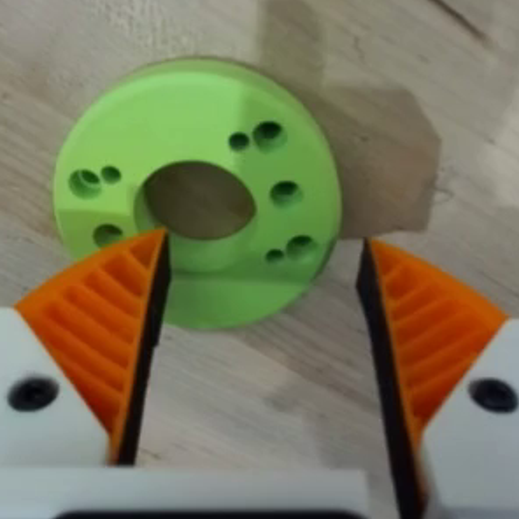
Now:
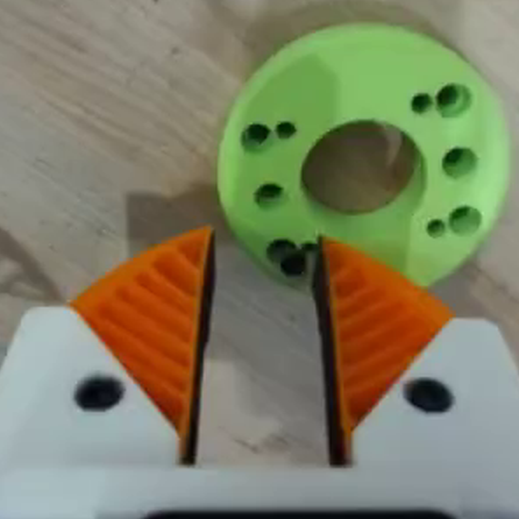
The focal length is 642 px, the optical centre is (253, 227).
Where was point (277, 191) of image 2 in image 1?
[117, 231]
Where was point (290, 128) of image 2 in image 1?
[114, 172]
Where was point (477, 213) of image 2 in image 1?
[313, 240]
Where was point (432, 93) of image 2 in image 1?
[248, 131]
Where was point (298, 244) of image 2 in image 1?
hidden
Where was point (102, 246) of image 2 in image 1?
out of view
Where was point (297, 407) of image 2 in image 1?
[187, 417]
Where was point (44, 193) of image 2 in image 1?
out of view
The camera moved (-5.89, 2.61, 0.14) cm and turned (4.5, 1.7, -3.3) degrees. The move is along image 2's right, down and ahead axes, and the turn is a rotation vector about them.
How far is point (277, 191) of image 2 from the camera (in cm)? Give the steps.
In image 1: (117, 231)
Lens distortion: small
Without the rotation = (117, 231) rotated by (-4.5, -1.7, 3.3) degrees = (95, 273)
Disparity in x = 95 - 277 = -182 px
Pixels from centre = 95 - 253 = -158 px
Depth = (focal length * move right - pixels from centre * move ahead) / disparity = (642 * (-5.89) - (-158) * 0.14) / (-182) = (-3781.38 - (-22.12)) / (-182) = -3759.26 / (-182) = 20.7 cm
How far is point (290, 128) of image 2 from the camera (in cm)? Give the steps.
In image 1: (114, 172)
Lens distortion: small
Without the rotation = (114, 172) rotated by (-4.5, -1.7, 3.3) degrees = (97, 214)
Disparity in x = 97 - 290 = -193 px
Pixels from centre = 97 - 253 = -156 px
Depth = (focal length * move right - pixels from centre * move ahead) / disparity = (642 * (-5.89) - (-156) * 0.14) / (-193) = (-3781.38 - (-21.84)) / (-193) = -3759.54 / (-193) = 19.5 cm
